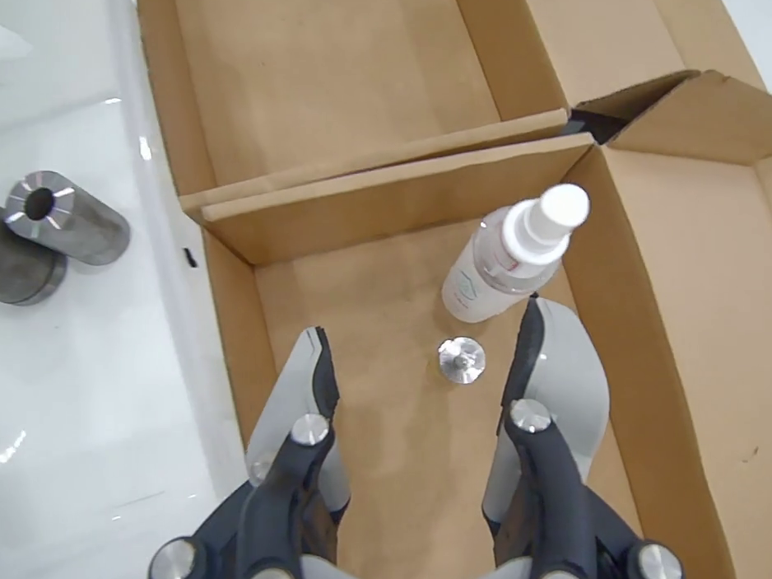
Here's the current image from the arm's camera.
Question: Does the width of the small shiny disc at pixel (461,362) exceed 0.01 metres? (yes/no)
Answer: Yes.

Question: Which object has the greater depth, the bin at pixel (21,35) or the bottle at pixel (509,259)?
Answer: bin

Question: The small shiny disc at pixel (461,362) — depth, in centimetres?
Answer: 24.4

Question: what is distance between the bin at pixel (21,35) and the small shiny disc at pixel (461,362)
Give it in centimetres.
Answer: 31.4

